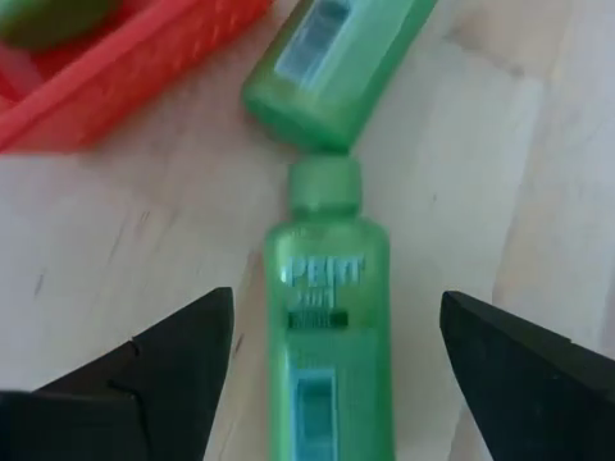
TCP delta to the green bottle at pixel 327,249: 0.2 cm to the left, then 0.9 cm up, then 1.8 cm forward
